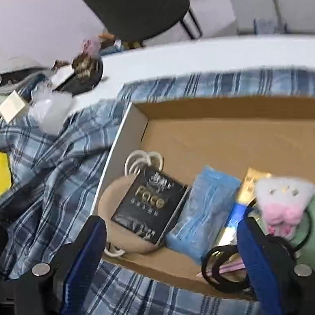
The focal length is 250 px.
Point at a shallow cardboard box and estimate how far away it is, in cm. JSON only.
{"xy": [234, 112], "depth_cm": 26.3}
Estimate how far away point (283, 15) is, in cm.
110.2
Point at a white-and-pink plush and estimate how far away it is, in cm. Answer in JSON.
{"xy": [282, 204], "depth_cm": 16.0}
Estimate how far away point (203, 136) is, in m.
0.282
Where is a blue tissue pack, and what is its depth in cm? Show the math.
Location: (203, 208)
Edge pixels: (183, 254), (226, 173)
Size in the image = √((226 - 183)² + (254 - 173)²) = 92 px
Real size ≈ 8.4 cm
Distance from the camera = focal length × real size / size in the image = 250 × 8.4 / 92 = 22.8 cm
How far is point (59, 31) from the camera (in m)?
1.642
